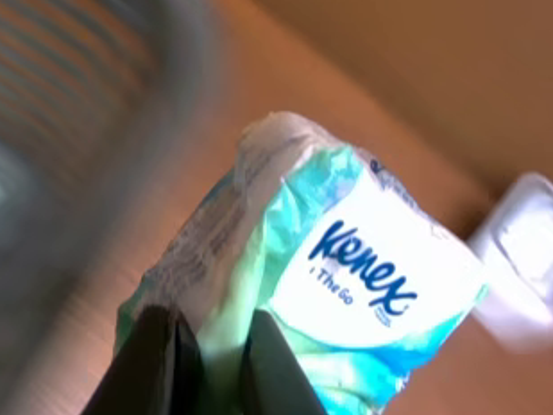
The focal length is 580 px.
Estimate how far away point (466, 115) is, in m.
0.63
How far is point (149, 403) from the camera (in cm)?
6.4
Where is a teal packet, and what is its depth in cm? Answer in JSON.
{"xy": [312, 245], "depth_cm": 9.2}
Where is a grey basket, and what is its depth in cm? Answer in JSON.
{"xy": [13, 13], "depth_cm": 54.9}
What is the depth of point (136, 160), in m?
0.53
